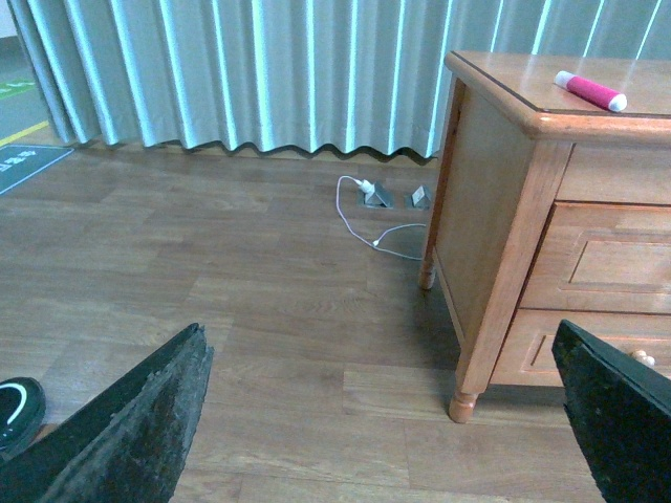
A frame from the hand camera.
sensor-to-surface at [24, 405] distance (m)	0.63
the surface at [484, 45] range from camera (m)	1.47
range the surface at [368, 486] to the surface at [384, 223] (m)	0.80
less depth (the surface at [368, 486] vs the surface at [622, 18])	surface at [368, 486]
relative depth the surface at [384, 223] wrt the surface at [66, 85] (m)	-0.29
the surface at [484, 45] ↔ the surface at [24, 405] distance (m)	1.63
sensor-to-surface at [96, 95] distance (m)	1.57
